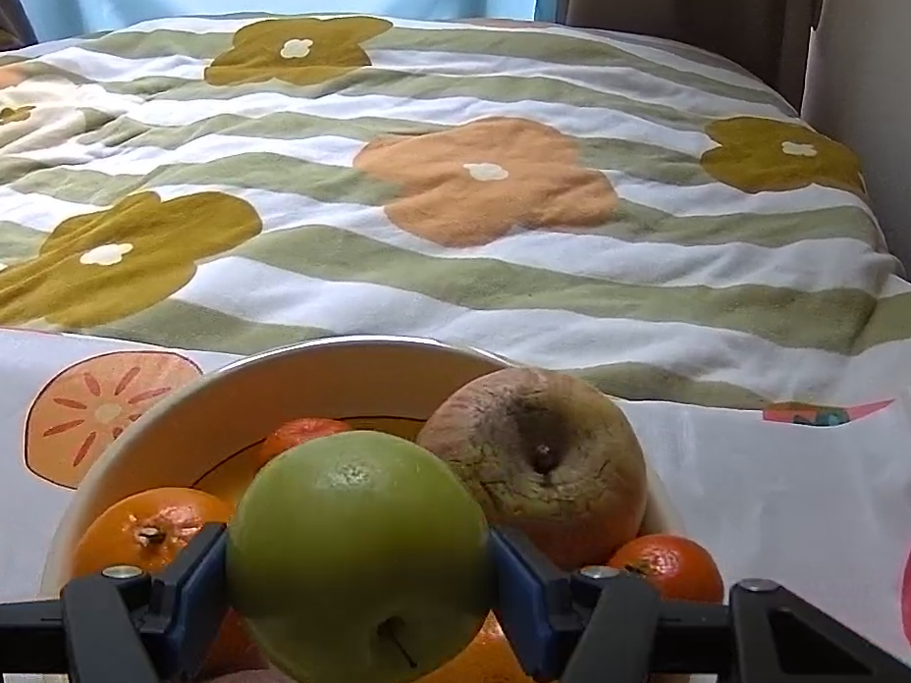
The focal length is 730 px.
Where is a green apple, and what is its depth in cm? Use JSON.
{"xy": [357, 565], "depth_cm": 11.3}
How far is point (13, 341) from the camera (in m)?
0.345
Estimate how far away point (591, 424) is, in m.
0.200
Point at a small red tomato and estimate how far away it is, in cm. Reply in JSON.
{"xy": [674, 565], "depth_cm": 16.8}
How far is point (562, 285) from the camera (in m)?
0.634
